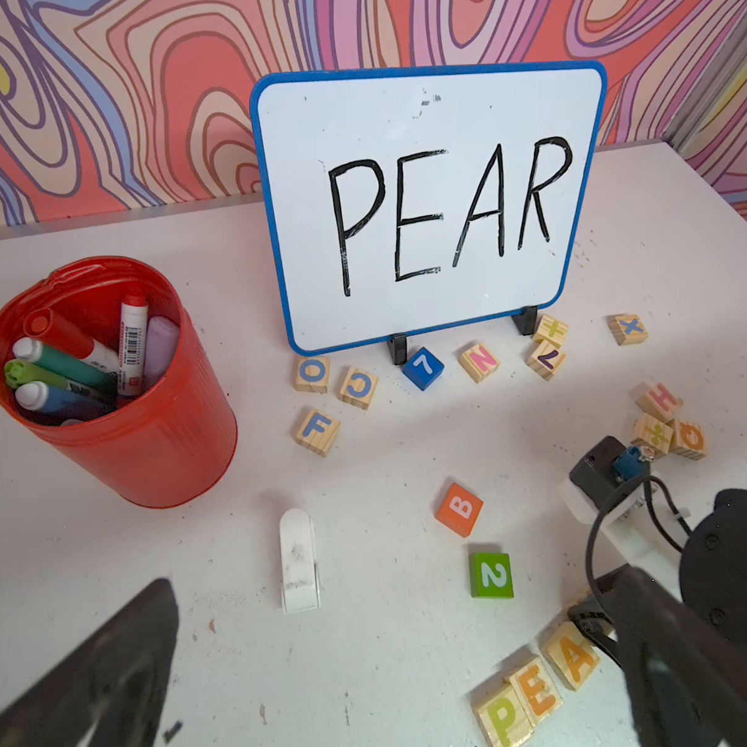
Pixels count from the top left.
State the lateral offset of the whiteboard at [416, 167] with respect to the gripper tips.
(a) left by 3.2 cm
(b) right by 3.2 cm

b

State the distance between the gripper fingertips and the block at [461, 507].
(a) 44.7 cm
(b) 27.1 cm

b

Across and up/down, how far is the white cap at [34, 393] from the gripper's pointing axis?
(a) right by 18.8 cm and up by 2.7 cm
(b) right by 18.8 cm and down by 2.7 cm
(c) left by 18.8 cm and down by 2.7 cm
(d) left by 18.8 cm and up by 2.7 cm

c

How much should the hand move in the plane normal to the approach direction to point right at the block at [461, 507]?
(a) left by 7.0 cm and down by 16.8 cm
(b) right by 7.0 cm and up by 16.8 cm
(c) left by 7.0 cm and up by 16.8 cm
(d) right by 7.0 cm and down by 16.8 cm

d

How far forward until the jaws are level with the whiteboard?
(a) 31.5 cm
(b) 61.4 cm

a

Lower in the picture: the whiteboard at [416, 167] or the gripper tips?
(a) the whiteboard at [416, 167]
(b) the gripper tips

b

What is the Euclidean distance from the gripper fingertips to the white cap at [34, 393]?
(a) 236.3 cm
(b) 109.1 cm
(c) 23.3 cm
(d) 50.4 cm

c

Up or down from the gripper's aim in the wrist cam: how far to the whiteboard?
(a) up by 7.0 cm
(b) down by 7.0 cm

a

